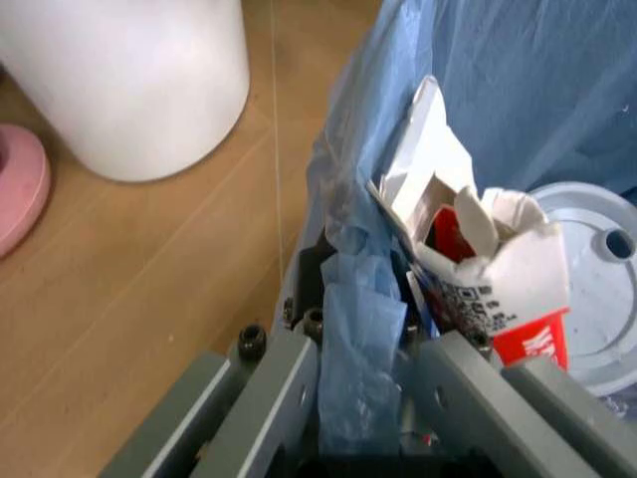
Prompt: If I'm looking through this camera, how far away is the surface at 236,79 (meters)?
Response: Approx. 0.541 m.

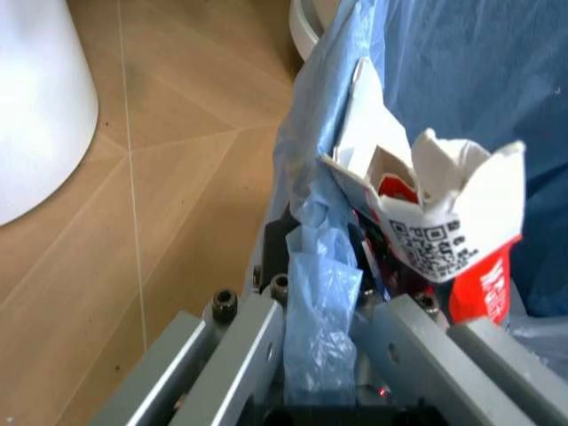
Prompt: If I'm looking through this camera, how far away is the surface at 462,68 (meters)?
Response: Approx. 0.163 m.

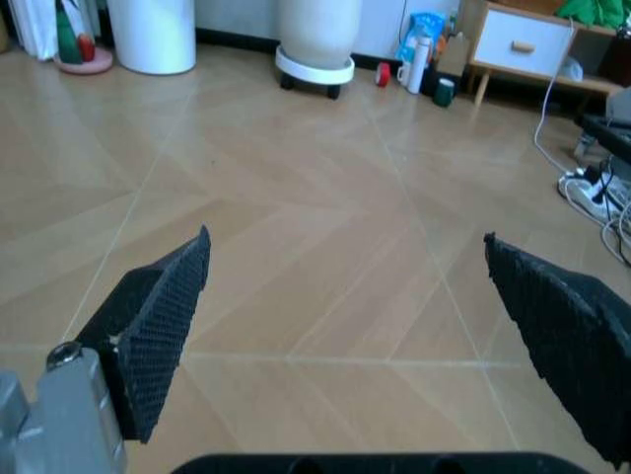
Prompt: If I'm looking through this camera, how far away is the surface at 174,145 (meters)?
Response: Approx. 1.048 m.

